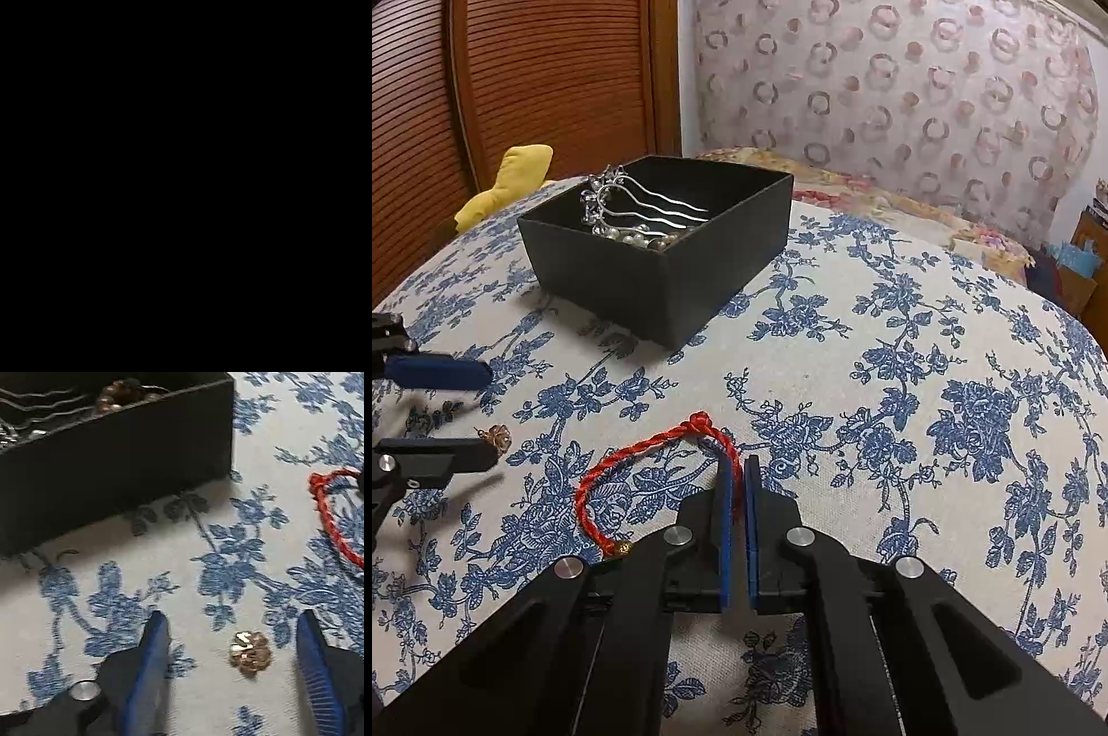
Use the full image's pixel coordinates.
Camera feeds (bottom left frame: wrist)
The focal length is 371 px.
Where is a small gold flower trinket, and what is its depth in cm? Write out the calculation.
Position in the image: (249, 651)
Edges: (229, 655), (271, 652)
Size in pixels = sqrt((271 - 229)^2 + (655 - 652)^2) = 42 px
Actual size: about 1.5 cm
Distance from the camera = focal length * actual size / size in pixels = 371 * 1.5 / 42 = 13.2 cm
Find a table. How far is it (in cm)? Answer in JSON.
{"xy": [355, 383], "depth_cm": 27.6}
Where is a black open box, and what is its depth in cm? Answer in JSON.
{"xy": [96, 437], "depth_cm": 13.9}
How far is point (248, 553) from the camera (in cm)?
16.4
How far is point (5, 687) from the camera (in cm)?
11.6
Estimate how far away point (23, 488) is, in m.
0.136
